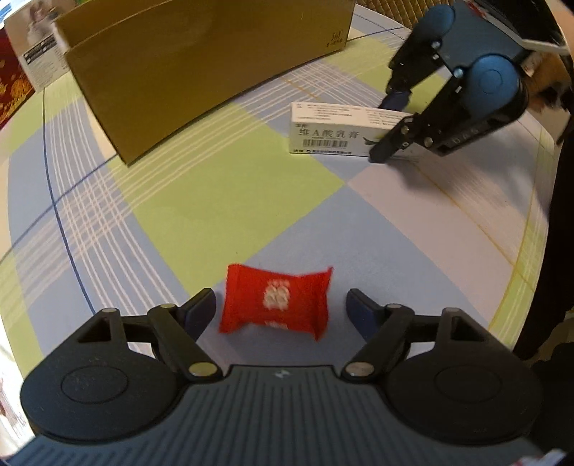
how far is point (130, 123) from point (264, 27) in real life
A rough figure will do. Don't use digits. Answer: fifteen centimetres
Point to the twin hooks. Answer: twin hooks not visible
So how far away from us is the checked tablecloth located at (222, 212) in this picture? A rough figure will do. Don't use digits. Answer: twenty centimetres
